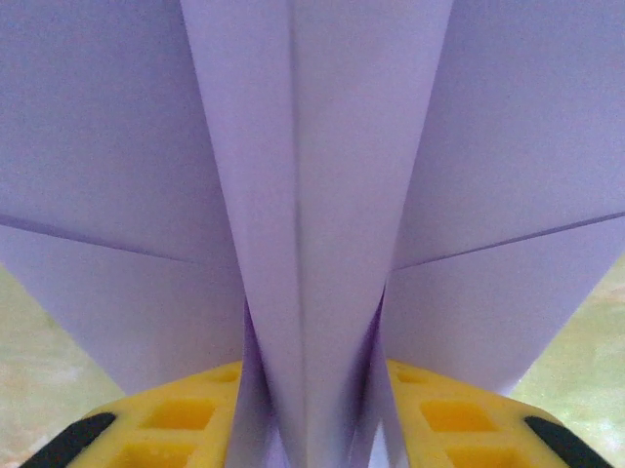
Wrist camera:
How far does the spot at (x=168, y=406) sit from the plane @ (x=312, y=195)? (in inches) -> It comes to 1.9 inches.
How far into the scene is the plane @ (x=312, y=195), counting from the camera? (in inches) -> Approximately 2.5 inches.
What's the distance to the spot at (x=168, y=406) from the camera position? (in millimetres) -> It's about 71 millimetres away.
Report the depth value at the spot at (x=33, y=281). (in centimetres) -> Depth: 8.6 centimetres.
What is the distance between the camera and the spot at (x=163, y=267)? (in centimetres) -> About 8.5 centimetres.
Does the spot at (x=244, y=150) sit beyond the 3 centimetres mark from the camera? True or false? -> true
